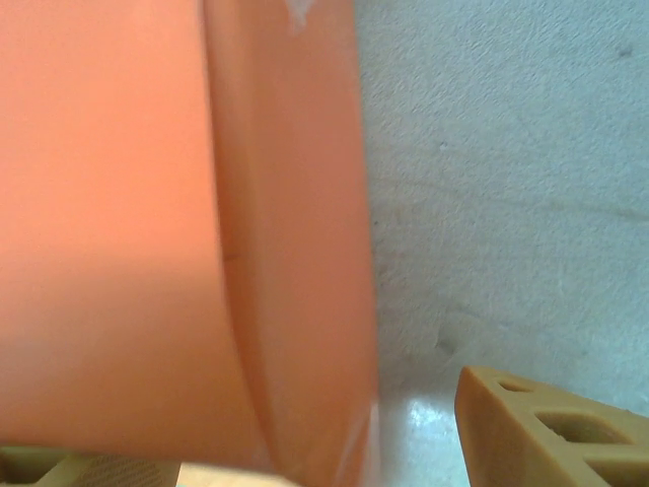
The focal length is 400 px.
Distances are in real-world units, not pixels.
1. How far is the point at (385, 245) located from the point at (548, 309)?
4.3 centimeters
2. Say how far the point at (474, 124) is from the point at (503, 161).
1.2 centimeters
3. Depth to the point at (474, 124), please.
9.8 centimeters
